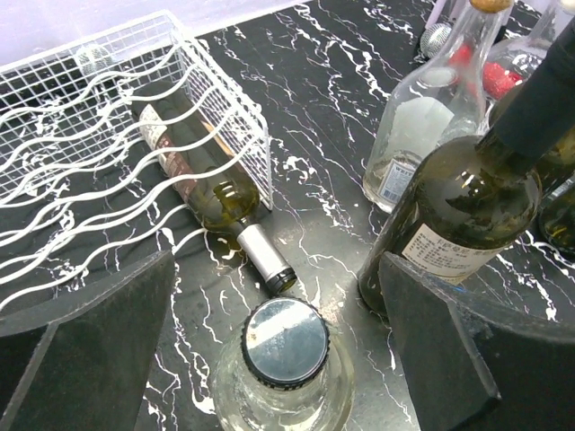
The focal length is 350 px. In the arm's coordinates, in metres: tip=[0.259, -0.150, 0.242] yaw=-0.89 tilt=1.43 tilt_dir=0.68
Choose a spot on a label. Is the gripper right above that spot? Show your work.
Label: at (398, 175)
Where the gripper would land: (274, 359)
Error right in the picture ~ 0.126 m
Error up in the picture ~ 0.165 m
Picture right, in the arm's axes = (cos(yaw), sin(yaw)) = (cos(-0.89), sin(-0.89)) = (0.629, -0.777)
Picture up, in the arm's axes = (-sin(yaw), cos(yaw)) = (0.777, 0.629)
Move = error right * picture right + error up * picture up = 0.126 * (0.629, -0.777) + 0.165 * (0.777, 0.629) = (0.207, 0.006) m
New position = tip + move = (0.259, -0.150) + (0.207, 0.006) = (0.466, -0.144) m
Distance to move = sqrt(0.207**2 + 0.006**2) = 0.207 m
Lined up (within 0.02 m)? 0.207 >= 0.02, so no
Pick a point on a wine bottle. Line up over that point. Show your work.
Wine bottle: at (472, 197)
Where the gripper would land: (274, 359)
Error right in the picture ~ 0.109 m
Error up in the picture ~ 0.049 m
Picture right, in the arm's axes = (cos(yaw), sin(yaw)) = (cos(-0.89), sin(-0.89)) = (0.629, -0.777)
Picture up, in the arm's axes = (-sin(yaw), cos(yaw)) = (0.777, 0.629)
Move = error right * picture right + error up * picture up = 0.109 * (0.629, -0.777) + 0.049 * (0.777, 0.629) = (0.107, -0.054) m
New position = tip + move = (0.259, -0.150) + (0.107, -0.054) = (0.366, -0.204) m
Distance to move = sqrt(0.107**2 + (-0.054)**2) = 0.120 m
Lined up already (within 0.02 m)? 0.120 >= 0.02, so no
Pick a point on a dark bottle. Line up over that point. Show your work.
Dark bottle: at (555, 219)
Where the gripper would land: (274, 359)
Error right in the picture ~ 0.311 m
Error up in the picture ~ 0.139 m
Picture right, in the arm's axes = (cos(yaw), sin(yaw)) = (cos(-0.89), sin(-0.89)) = (0.629, -0.777)
Picture up, in the arm's axes = (-sin(yaw), cos(yaw)) = (0.777, 0.629)
Move = error right * picture right + error up * picture up = 0.311 * (0.629, -0.777) + 0.139 * (0.777, 0.629) = (0.304, -0.154) m
New position = tip + move = (0.259, -0.150) + (0.304, -0.154) = (0.563, -0.304) m
Distance to move = sqrt(0.304**2 + (-0.154)**2) = 0.341 m
Lined up already (within 0.02 m)? 0.341 >= 0.02, so no
